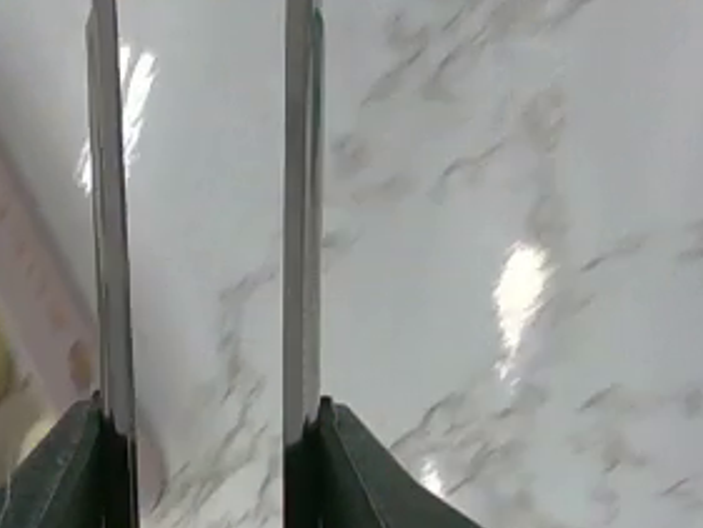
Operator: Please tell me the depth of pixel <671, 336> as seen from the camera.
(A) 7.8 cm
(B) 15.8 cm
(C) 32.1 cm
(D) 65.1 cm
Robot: C
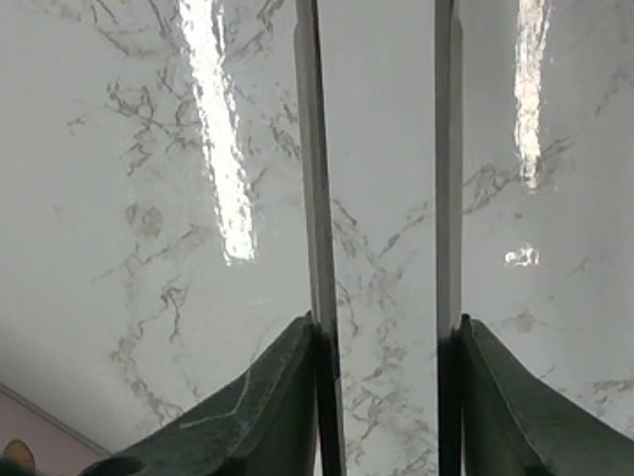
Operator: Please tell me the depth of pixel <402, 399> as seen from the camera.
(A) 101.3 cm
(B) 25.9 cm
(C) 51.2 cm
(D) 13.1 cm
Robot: B
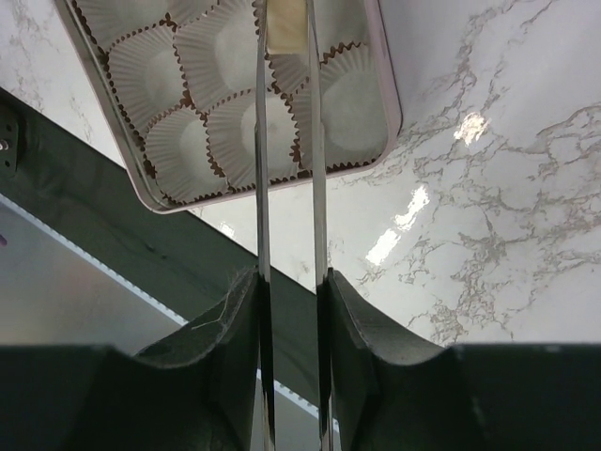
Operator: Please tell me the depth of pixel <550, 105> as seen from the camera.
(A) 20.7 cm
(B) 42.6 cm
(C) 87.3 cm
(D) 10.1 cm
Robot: A
